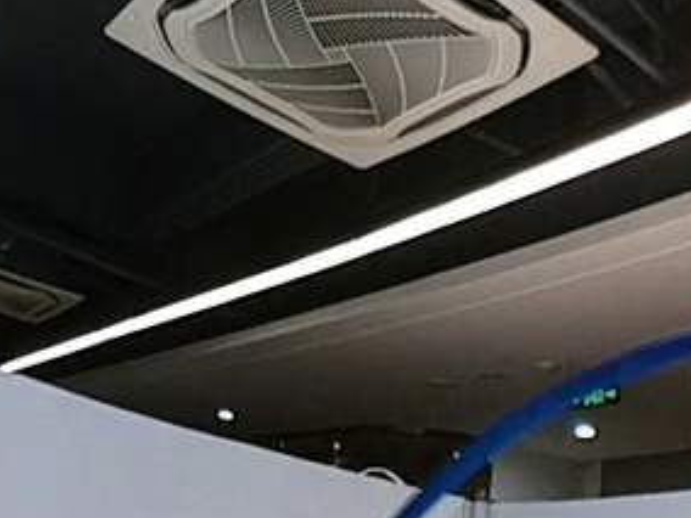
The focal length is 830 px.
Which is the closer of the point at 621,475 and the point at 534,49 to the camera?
the point at 534,49

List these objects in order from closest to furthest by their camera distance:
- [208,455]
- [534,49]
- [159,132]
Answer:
[208,455], [534,49], [159,132]

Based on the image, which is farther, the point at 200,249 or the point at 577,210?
the point at 200,249

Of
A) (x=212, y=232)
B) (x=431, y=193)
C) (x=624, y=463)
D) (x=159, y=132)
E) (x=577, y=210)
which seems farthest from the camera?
(x=624, y=463)

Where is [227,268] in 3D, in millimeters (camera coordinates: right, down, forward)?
(-556, 48, 3898)

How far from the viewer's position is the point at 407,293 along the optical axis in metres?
3.404

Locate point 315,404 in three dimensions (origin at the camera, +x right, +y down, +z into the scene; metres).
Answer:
(-0.187, 0.914, 5.148)

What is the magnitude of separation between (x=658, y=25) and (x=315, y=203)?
5.871 feet

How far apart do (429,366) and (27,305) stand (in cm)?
237.9

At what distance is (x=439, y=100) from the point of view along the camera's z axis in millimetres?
2177

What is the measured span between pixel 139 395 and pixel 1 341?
1.089 meters

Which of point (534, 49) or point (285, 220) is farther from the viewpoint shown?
point (285, 220)

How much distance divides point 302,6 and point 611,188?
4.537 ft

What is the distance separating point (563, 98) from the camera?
2.641 metres

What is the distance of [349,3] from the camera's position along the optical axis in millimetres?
1857

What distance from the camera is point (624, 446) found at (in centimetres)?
472.3

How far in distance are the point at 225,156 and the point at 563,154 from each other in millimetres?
1695

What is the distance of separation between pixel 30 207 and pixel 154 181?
697 mm

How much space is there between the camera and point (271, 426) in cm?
584.9

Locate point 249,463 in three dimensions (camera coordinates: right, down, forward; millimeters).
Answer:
(-99, 215, 852)

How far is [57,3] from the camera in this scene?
3.167 m

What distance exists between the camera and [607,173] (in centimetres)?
279.9

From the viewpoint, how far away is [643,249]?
8.941 ft
